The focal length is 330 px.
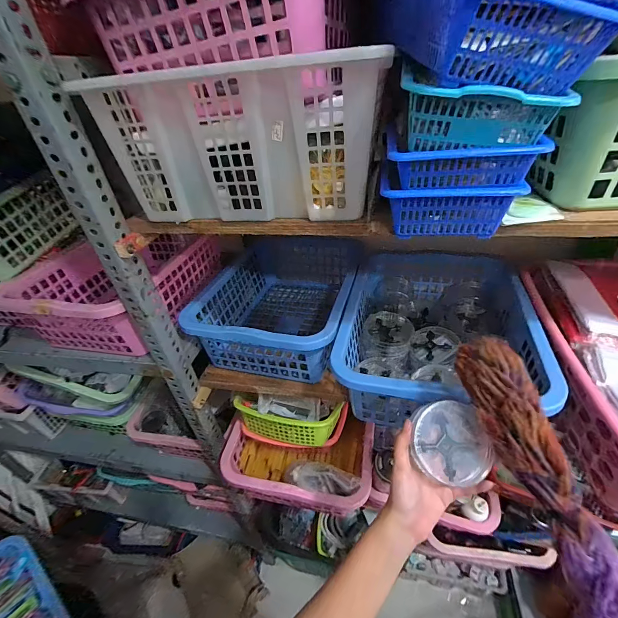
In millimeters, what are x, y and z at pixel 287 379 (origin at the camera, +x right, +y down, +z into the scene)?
(-44, 142, 660)

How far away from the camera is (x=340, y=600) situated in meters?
0.35

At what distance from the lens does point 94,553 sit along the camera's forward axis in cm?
131.2

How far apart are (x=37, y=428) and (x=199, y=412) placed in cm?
74.9

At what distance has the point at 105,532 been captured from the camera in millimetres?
1327

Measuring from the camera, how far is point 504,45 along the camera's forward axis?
0.735 ft

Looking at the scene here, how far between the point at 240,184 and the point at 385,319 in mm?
379

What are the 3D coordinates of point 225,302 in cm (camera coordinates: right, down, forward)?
(-19.7, -1.6, 77.8)

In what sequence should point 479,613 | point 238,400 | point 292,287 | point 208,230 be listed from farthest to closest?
point 479,613, point 292,287, point 238,400, point 208,230

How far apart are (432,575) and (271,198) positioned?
1374 millimetres

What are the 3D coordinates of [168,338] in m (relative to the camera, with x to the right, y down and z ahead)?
(-0.251, 0.053, 0.586)

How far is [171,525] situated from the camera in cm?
131.1

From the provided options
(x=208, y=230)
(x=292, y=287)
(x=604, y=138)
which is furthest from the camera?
(x=292, y=287)

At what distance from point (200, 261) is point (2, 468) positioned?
4.029ft

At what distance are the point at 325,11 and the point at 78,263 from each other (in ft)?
2.45

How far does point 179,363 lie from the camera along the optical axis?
0.62 metres

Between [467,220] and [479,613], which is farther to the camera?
[479,613]

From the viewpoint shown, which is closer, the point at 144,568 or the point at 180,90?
the point at 180,90

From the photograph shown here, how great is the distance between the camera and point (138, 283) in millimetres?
505

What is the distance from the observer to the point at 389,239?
0.79m

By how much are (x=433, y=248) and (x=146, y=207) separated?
2.031ft

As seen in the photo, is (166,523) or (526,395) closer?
(526,395)

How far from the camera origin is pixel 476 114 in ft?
0.85
